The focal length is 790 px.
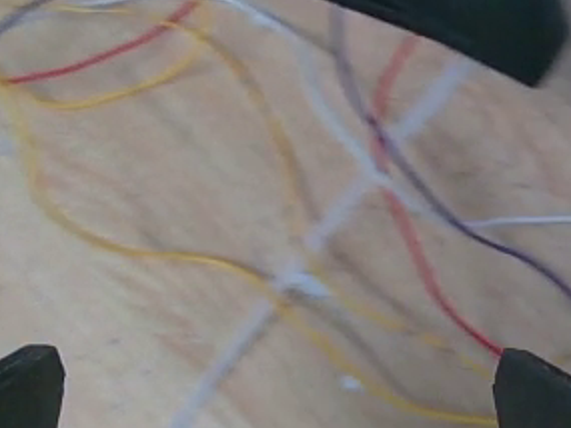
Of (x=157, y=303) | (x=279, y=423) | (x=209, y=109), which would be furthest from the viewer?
(x=209, y=109)

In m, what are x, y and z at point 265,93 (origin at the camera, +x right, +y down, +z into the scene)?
(-0.007, -0.044, 0.291)

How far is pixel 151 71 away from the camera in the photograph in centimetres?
30.1

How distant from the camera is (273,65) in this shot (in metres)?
0.295

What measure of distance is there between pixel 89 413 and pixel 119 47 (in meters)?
0.140

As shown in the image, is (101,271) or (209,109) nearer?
(101,271)

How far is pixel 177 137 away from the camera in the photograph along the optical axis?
288mm

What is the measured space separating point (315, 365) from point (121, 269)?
75 millimetres

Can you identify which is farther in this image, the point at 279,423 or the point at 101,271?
the point at 101,271

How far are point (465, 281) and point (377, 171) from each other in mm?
49

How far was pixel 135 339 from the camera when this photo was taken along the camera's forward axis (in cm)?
26.0

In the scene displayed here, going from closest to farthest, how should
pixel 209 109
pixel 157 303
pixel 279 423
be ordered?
pixel 279 423
pixel 157 303
pixel 209 109

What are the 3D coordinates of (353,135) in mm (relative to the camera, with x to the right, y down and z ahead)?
(24, -28, 280)

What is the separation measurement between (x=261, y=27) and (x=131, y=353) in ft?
0.431

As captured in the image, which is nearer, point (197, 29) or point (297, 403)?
point (297, 403)

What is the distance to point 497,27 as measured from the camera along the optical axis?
19.1 cm

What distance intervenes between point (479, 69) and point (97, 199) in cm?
14.4

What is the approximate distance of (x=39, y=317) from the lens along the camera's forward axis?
10.50 inches

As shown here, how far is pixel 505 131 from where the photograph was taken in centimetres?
27.3

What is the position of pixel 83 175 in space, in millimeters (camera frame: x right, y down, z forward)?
(-73, -14, 286)

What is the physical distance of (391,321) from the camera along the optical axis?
252mm

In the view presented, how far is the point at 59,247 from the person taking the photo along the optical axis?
276mm

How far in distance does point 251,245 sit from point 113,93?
8.3 cm
